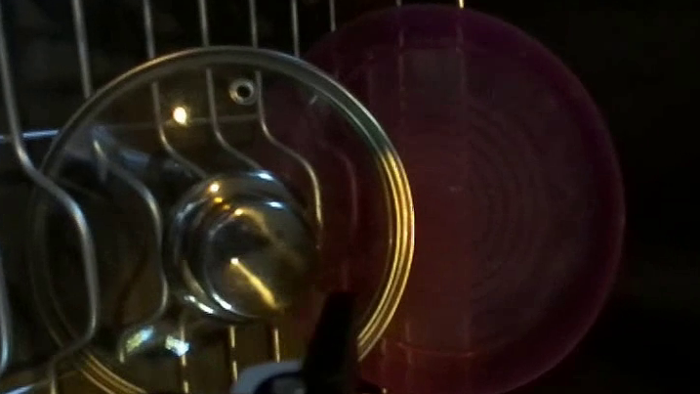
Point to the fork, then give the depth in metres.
no fork in view

From where this photo was taken, how far away is the spot at pixel 386,92, in metres? Just the number.
0.343

